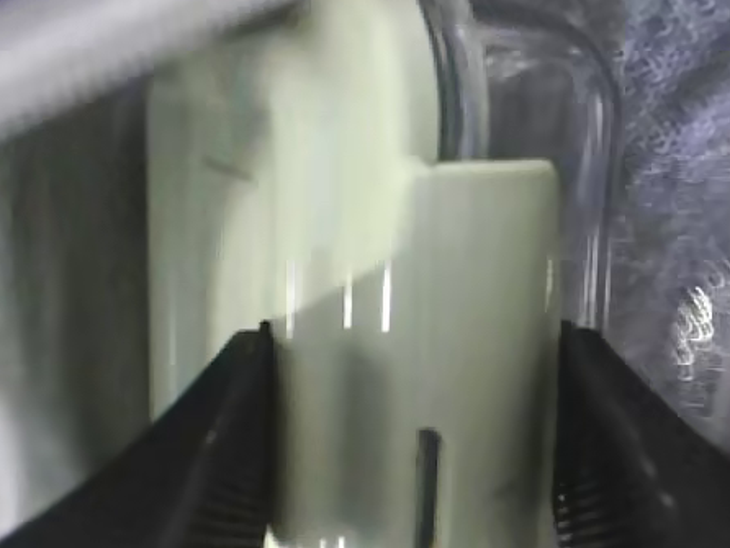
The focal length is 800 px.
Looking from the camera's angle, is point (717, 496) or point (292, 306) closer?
point (717, 496)

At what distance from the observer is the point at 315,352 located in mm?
100

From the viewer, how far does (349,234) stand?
93mm

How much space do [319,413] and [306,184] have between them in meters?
0.03

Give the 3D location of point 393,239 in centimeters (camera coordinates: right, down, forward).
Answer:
(0.3, -0.4, 8.8)

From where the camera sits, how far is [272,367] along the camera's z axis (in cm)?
10.8

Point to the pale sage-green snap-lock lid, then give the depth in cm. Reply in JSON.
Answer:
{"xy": [383, 332], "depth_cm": 9.1}

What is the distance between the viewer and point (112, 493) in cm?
7.9

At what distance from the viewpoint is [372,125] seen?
0.09 m

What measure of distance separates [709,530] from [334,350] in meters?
0.04

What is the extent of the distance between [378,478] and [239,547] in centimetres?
1.7

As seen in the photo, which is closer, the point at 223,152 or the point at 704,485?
the point at 704,485

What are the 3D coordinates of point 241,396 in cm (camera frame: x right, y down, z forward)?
(-1.4, 1.4, 9.5)

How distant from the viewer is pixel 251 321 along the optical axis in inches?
4.78

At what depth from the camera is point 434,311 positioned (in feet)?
0.29

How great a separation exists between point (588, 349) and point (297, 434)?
3.9 cm

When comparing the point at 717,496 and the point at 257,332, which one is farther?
the point at 257,332

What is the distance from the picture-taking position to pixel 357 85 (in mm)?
89
